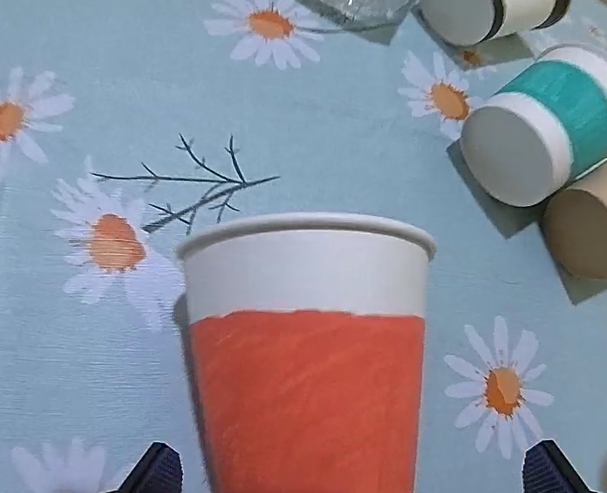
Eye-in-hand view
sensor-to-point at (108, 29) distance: 18.7cm.
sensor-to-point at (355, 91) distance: 22.1cm.
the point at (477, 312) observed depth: 20.1cm.
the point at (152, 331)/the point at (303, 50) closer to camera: The point at (152, 331).
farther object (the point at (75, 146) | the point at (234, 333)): The point at (75, 146).
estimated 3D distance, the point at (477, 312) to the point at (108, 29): 21.6cm.
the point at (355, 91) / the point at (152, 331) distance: 14.6cm.
